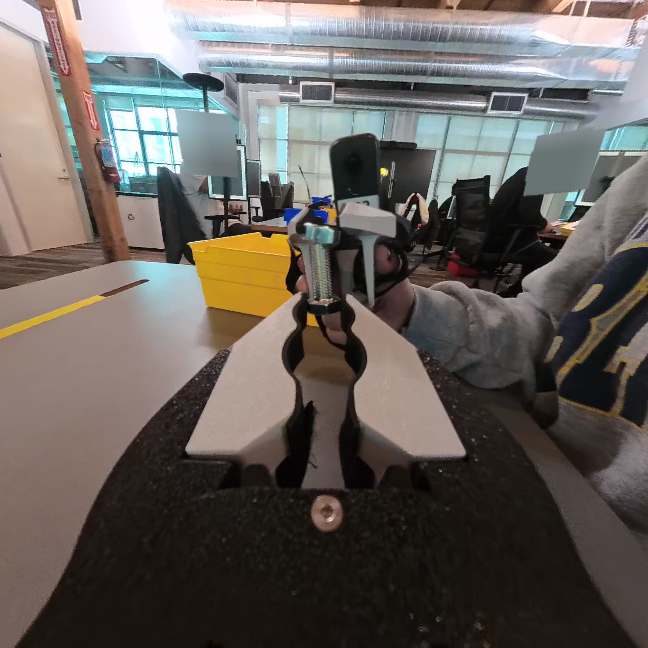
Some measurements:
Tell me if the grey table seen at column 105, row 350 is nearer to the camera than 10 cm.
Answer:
no
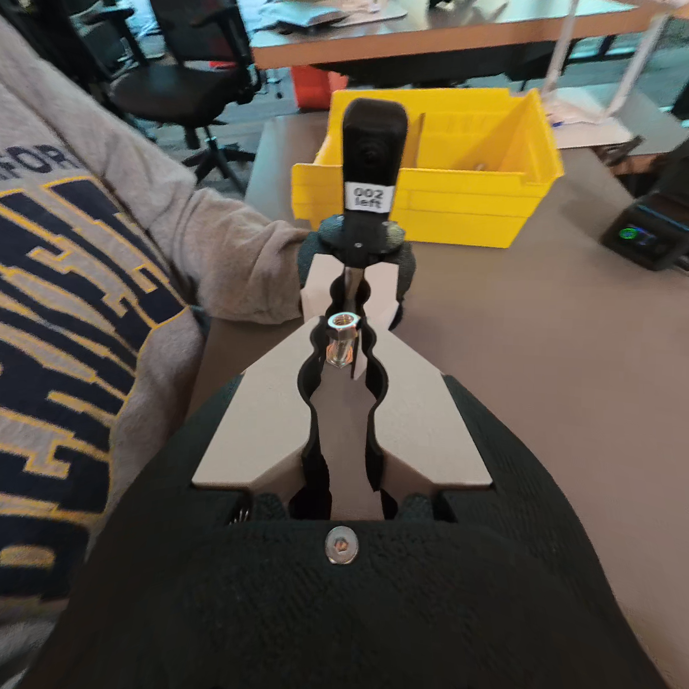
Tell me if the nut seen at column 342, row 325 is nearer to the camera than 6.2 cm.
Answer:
no
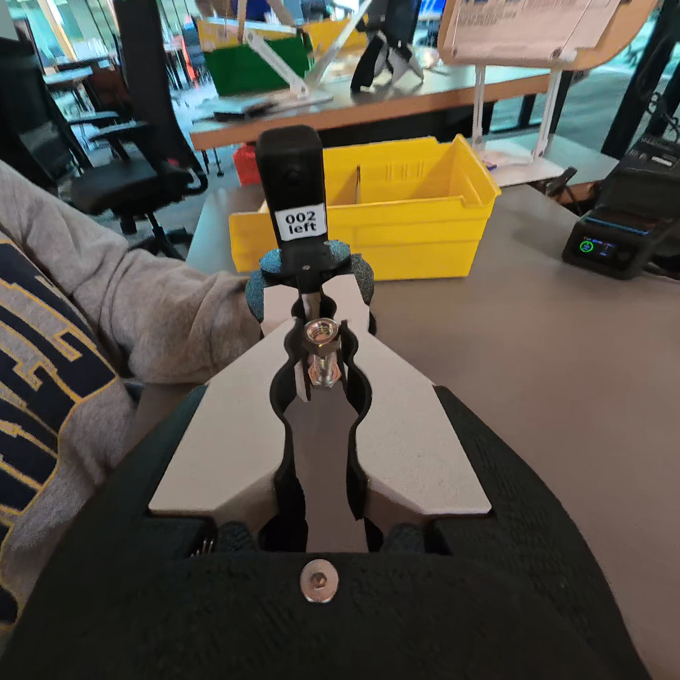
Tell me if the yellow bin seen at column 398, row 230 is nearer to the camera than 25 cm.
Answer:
no
